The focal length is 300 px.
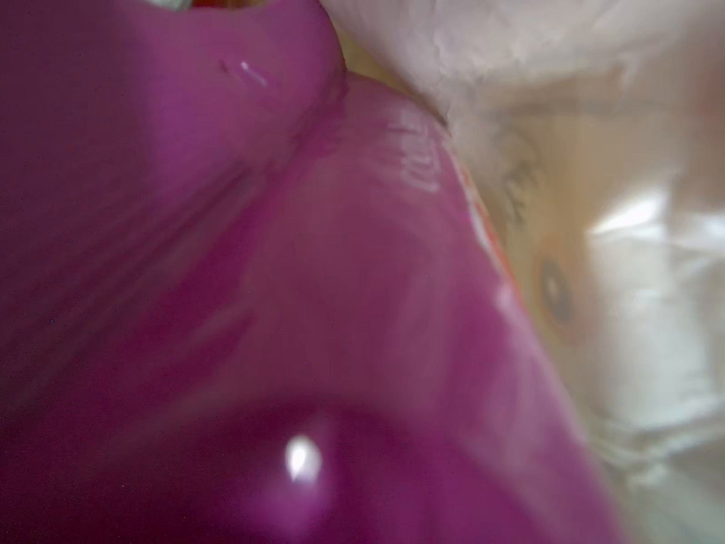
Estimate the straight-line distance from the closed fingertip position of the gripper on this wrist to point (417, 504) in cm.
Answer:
3.8

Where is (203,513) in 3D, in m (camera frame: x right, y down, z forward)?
(-0.032, 0.045, 0.061)

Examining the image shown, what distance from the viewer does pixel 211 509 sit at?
0.06 metres

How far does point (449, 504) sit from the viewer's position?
77 mm

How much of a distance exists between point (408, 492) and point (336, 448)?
0.02 meters

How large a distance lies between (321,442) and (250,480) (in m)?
0.02

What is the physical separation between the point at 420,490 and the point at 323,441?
0.02 m

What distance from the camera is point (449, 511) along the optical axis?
7.6 cm

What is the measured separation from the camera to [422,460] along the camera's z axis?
0.264 feet

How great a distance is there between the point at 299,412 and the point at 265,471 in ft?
0.04

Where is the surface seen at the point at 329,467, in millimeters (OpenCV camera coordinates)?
(-8, 41, 72)

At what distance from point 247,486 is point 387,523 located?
0.03 meters

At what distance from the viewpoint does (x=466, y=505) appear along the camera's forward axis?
0.08 meters

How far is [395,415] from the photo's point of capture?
85mm

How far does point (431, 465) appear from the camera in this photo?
81 mm

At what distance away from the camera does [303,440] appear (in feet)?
0.24

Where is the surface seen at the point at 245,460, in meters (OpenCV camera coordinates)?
(-0.026, 0.039, 0.069)

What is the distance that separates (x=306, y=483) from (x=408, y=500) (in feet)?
0.07

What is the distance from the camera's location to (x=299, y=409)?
0.257ft
